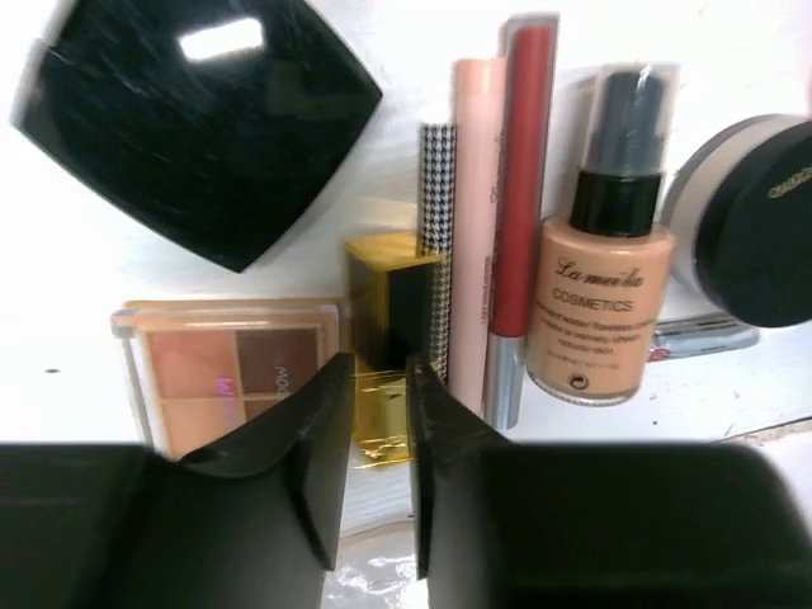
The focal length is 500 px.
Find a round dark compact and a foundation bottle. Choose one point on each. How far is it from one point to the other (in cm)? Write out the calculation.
Round dark compact: at (737, 209), depth ≈ 13.8 cm
Foundation bottle: at (604, 254), depth ≈ 13.4 cm
Gap across the image ≈ 4.2 cm
Depth gap = 13.8 − 13.4 = 0.4 cm
Straight-line distance = √(gap across the image² + depth gap²) = √(4.2² + 0.4²) = 4.2 cm
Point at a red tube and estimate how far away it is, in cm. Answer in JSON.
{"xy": [534, 43], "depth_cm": 12.9}
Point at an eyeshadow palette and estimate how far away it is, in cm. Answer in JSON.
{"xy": [209, 362], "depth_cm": 15.7}
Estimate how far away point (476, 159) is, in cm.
14.1
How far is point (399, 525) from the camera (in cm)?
21.6
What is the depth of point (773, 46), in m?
0.143
